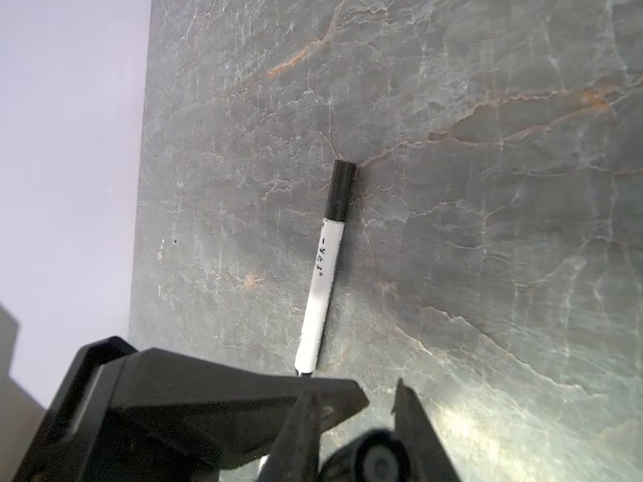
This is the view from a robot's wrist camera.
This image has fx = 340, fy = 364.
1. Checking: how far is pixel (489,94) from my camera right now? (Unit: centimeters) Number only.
13.7
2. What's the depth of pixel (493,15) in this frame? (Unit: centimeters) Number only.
13.3
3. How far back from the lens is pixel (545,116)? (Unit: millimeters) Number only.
120
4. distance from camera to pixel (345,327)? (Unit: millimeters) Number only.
215
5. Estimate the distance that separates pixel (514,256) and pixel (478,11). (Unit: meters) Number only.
0.104
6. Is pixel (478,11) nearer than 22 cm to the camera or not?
Yes
